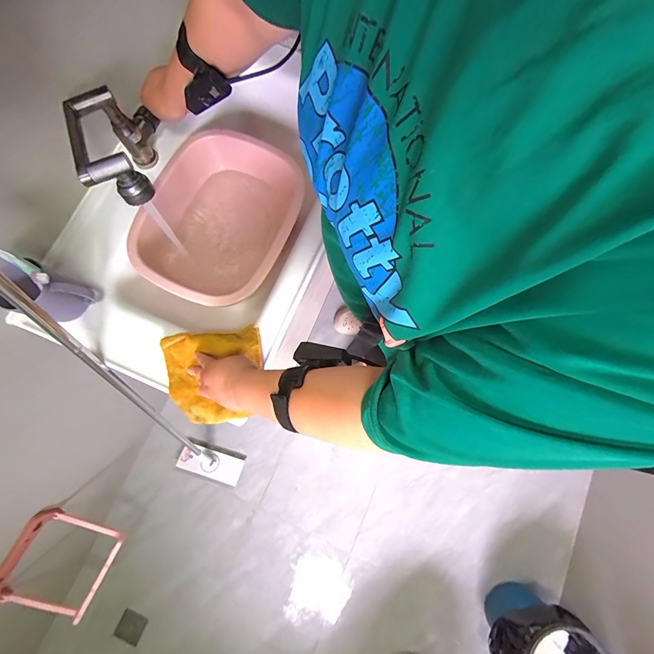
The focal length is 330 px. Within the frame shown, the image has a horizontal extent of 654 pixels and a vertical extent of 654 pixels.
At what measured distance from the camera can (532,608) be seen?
1.030 meters

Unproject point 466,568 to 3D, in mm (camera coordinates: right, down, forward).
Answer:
(514, 892, 1205)

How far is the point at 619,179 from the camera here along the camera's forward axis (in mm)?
108

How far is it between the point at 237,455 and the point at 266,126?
113.7 cm

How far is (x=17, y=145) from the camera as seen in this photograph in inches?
19.44

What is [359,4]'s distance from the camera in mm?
192

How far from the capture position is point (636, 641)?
0.904 metres

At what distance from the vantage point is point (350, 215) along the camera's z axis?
0.232 metres

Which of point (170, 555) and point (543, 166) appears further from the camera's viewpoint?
point (170, 555)

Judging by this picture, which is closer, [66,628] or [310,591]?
[66,628]

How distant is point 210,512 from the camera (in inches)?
49.34

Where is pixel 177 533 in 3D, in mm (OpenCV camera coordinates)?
(-572, 789, 1246)

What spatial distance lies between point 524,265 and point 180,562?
1554 millimetres

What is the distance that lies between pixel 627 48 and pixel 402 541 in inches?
57.32

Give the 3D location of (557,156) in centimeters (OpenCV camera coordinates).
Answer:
(8.6, -6.4, 12.2)

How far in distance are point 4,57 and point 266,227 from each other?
451 millimetres

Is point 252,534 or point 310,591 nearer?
point 252,534

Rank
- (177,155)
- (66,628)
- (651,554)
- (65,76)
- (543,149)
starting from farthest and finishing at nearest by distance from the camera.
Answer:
(66,628), (651,554), (177,155), (65,76), (543,149)

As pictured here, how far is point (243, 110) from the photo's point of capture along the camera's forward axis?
0.749 meters

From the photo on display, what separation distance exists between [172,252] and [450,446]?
72.0 cm

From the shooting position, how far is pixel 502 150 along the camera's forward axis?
0.451 feet

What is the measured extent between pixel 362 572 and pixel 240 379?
1.174 meters

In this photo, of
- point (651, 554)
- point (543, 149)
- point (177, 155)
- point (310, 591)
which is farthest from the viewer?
point (310, 591)
